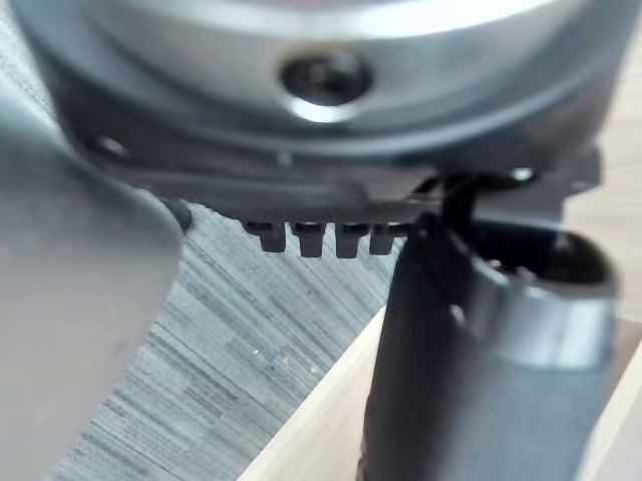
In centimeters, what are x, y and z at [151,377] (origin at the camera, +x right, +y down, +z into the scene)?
(-35.1, 23.1, 57.5)

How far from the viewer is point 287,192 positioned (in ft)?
0.213

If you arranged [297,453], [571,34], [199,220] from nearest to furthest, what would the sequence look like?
[571,34]
[199,220]
[297,453]

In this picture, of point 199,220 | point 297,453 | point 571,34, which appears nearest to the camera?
point 571,34

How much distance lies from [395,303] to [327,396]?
0.700m

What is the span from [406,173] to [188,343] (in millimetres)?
643

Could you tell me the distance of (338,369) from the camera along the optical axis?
69.4 centimetres

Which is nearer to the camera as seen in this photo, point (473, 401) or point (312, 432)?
point (473, 401)

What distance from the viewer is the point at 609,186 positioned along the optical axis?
0.300m

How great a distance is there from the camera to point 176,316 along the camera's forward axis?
0.575 m

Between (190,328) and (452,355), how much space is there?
0.633 meters

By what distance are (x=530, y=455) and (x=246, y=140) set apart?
6.5 centimetres

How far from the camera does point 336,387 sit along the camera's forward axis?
691mm

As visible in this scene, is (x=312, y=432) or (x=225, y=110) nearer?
(x=225, y=110)

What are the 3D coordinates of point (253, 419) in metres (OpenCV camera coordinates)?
(-0.184, 0.368, 0.678)

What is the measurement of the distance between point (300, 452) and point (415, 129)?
78.8 cm

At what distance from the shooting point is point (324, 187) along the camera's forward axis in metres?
0.062

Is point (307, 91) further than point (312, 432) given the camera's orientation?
No

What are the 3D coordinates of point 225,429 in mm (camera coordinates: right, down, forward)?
(-239, 377, 654)

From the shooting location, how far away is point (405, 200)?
0.069m

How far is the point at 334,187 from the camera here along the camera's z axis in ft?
0.204

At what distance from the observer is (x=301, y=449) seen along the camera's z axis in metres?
0.678

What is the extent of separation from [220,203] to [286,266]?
22.79 inches
